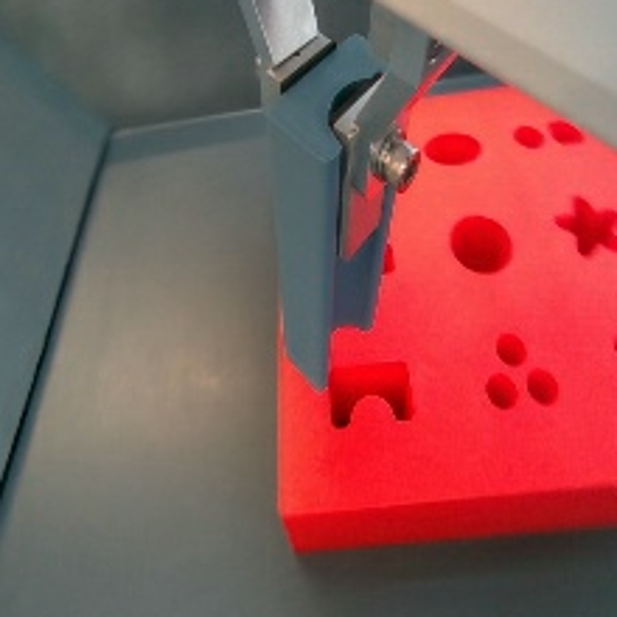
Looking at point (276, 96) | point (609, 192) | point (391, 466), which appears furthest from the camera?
point (609, 192)

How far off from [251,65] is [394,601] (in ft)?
1.165

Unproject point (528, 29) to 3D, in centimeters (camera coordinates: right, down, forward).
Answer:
(3.3, -3.1, 6.4)

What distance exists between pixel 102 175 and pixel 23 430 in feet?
0.641

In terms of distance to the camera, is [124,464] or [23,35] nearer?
[124,464]

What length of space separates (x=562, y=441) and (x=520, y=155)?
155 millimetres

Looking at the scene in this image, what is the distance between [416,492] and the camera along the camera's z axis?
20.1cm

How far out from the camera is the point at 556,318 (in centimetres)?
23.4

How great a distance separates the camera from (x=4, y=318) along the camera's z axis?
11.98 inches

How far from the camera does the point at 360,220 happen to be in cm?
13.8

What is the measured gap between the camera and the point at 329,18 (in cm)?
39.4

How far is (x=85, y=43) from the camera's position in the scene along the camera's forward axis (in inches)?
15.60

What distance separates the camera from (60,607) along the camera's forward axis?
237 mm

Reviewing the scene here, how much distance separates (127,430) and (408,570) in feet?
0.599

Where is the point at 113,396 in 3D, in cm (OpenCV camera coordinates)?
(-13.2, 4.5, 29.5)

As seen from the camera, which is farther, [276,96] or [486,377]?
[486,377]

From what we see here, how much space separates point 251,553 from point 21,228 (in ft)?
0.860

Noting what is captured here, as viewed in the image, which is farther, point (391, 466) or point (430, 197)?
point (430, 197)

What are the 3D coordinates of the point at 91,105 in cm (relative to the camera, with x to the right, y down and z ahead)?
(-21.5, -15.1, 42.5)

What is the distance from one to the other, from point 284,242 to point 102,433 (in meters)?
0.199

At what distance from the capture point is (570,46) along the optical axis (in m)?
0.061

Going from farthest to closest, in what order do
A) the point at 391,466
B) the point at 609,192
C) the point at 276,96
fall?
the point at 609,192 → the point at 391,466 → the point at 276,96

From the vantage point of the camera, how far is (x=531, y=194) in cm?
27.6
